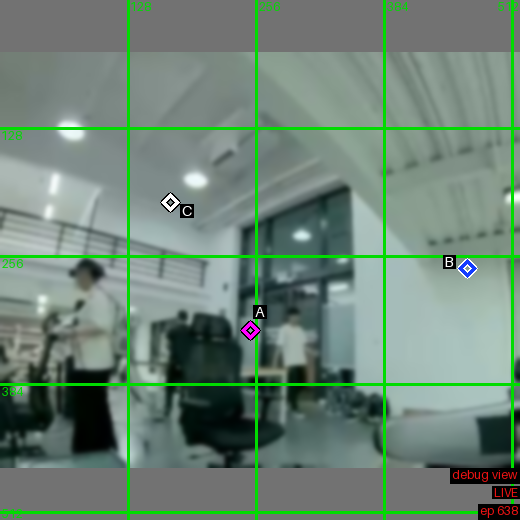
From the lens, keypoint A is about 6.19 metres away.
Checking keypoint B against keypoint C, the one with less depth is keypoint B.
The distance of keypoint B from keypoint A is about 4.58 metres.
